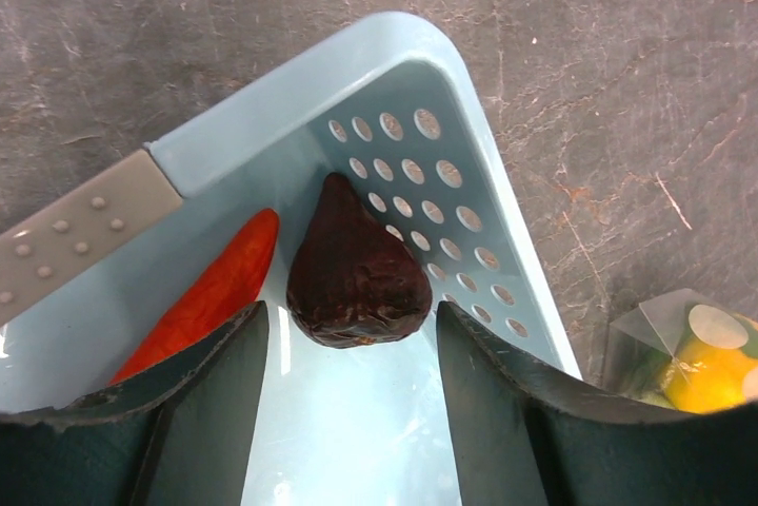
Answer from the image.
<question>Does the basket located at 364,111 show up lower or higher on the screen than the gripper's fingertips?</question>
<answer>higher</answer>
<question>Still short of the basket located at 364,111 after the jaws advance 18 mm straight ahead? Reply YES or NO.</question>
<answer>YES</answer>
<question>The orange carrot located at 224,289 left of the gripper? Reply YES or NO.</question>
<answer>YES</answer>
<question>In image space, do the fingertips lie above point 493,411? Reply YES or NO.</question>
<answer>YES</answer>
